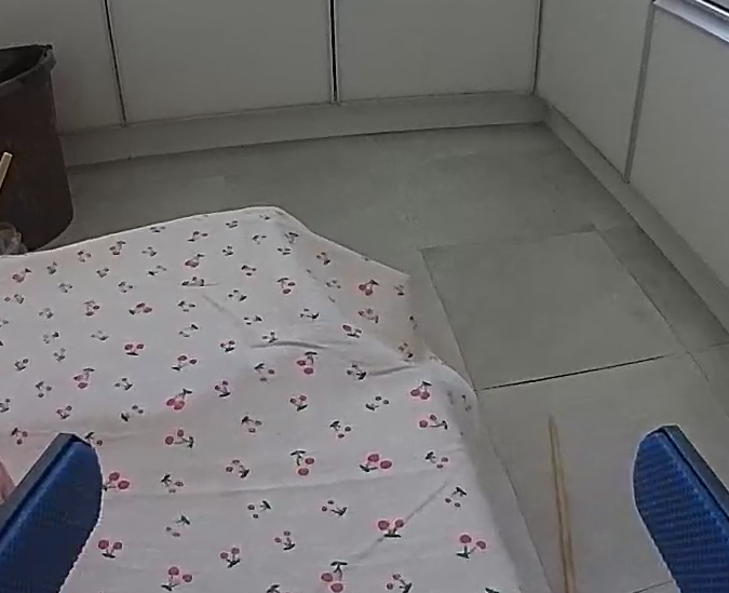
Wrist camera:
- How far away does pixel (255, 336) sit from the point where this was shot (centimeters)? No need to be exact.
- approx. 45 centimeters
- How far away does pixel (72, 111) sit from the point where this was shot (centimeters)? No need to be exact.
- approx. 115 centimeters
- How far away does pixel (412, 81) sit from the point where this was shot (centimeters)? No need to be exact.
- approx. 123 centimeters
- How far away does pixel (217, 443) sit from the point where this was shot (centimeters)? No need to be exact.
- approx. 38 centimeters
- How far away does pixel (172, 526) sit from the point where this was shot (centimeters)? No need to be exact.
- approx. 34 centimeters
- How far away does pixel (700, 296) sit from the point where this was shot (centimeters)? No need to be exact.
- approx. 88 centimeters
